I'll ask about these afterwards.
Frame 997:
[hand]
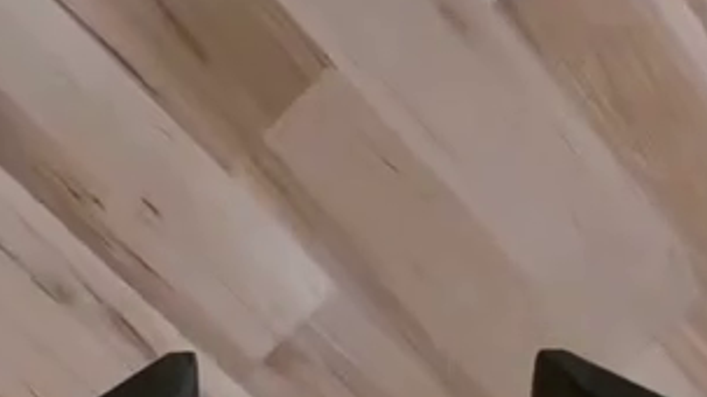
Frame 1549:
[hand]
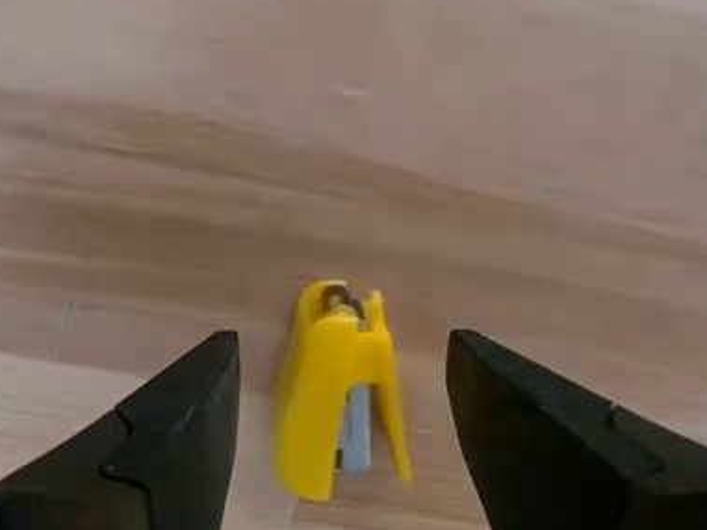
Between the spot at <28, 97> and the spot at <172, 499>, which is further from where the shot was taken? The spot at <28, 97> is more distant.
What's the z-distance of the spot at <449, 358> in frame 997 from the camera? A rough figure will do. It's 9 inches away.
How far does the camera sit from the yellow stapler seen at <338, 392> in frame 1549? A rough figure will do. 4 inches.
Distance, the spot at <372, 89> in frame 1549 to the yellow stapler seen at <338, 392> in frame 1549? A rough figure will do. Looks like 2 inches.
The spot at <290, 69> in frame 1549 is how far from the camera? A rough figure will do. About 4 inches.
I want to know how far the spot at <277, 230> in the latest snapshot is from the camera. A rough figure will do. The depth is 4 inches.
